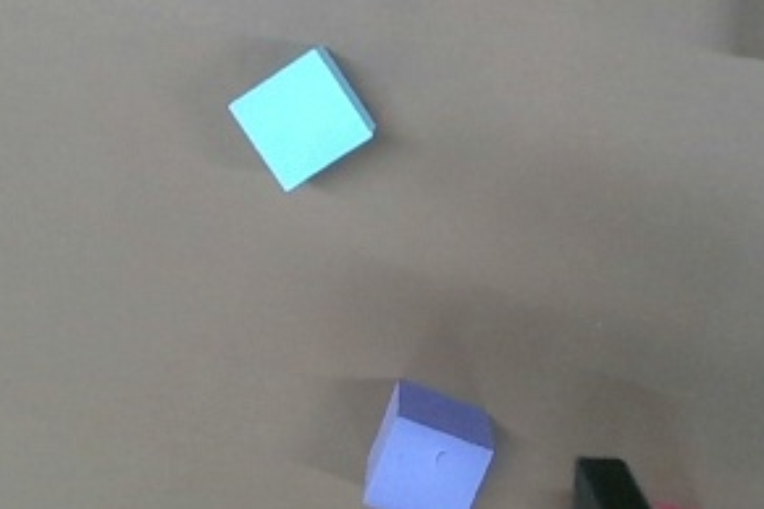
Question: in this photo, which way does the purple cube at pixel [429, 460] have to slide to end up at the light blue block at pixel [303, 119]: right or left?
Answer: Left.

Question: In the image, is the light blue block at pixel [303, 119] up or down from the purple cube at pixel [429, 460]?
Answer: Up.

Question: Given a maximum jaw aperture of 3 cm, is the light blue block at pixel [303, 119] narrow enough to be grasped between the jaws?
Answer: No.

